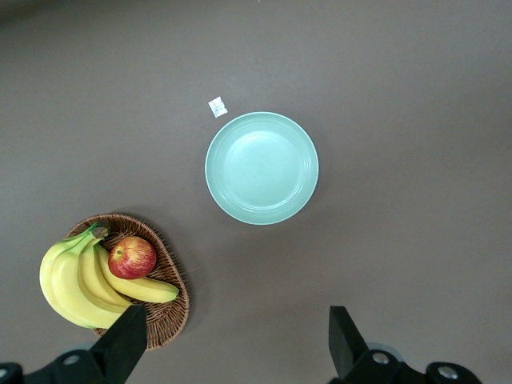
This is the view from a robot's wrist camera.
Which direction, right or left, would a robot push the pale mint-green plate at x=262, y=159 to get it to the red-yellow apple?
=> left
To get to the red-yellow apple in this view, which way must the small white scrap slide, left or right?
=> left
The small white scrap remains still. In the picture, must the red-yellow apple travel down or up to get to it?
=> up
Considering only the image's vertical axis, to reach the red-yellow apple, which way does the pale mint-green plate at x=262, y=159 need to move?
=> down
